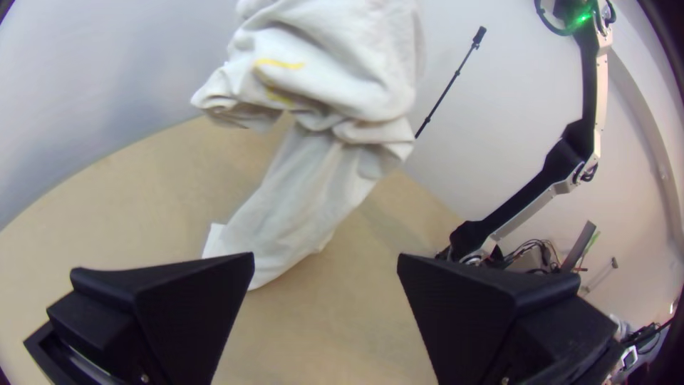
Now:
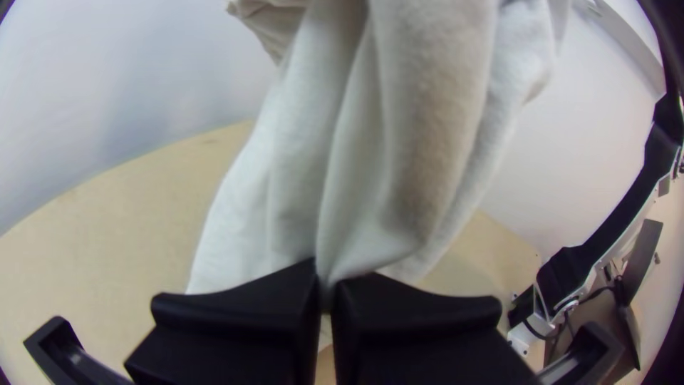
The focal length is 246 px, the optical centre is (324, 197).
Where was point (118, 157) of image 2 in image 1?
[135, 129]
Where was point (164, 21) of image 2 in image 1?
[183, 17]
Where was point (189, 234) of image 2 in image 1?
[214, 190]
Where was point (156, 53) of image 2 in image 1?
[174, 44]
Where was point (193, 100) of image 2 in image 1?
[200, 83]
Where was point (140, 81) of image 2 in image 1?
[160, 67]
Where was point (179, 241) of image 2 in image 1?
[207, 195]
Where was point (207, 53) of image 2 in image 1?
[215, 44]
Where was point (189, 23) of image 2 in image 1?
[203, 20]
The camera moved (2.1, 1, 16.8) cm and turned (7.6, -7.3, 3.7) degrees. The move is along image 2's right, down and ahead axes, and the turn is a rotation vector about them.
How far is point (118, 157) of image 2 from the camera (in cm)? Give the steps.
In image 1: (135, 129)
Lens distortion: too large to triangulate
Depth by eye ≈ 40.5 cm
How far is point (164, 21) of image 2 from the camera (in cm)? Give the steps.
In image 1: (183, 17)
Lens distortion: too large to triangulate
Depth by eye ≈ 32.7 cm
